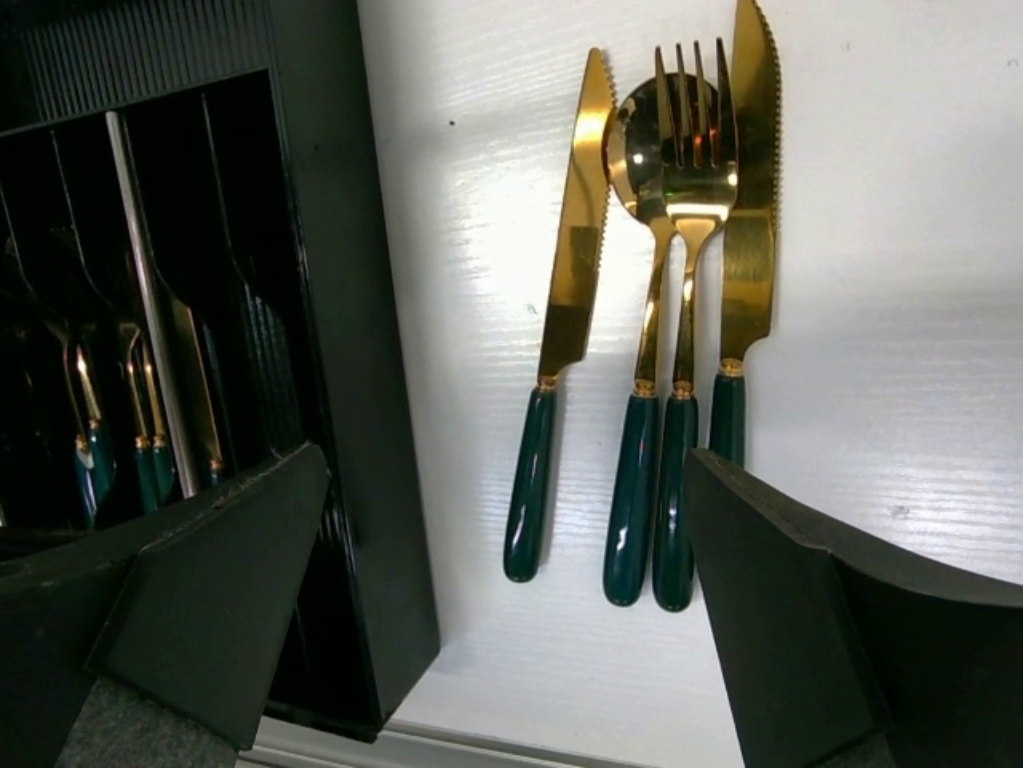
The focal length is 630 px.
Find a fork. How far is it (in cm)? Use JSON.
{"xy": [697, 143], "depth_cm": 19.2}
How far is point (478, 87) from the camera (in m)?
0.22
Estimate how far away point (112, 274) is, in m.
0.28
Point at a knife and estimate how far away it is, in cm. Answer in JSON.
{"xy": [584, 207], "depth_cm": 21.7}
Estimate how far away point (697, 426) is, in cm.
21.4
